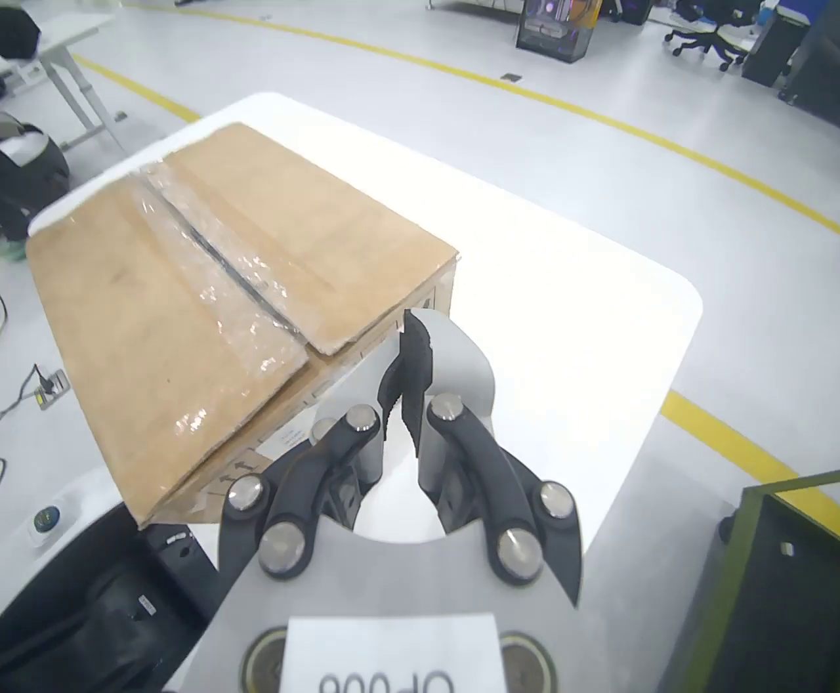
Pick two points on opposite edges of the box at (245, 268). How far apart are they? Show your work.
Actual span ≈ 24.4 cm
Edge pixels: (84, 415), (343, 181)
Apparent span = √((343 − 84)² + (415 − 181)²) = 349 px
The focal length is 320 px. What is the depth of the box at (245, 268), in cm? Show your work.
Distance = focal length × actual span / apparent span = 320 × 24.4 / 349 = 22.4 cm
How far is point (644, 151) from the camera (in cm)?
154.1
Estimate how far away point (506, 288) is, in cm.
40.7
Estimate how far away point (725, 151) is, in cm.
153.8
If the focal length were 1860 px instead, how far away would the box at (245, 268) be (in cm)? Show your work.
Distance = focal length × actual span / apparent span = 1860 × 24.4 / 349 = 130.0 cm
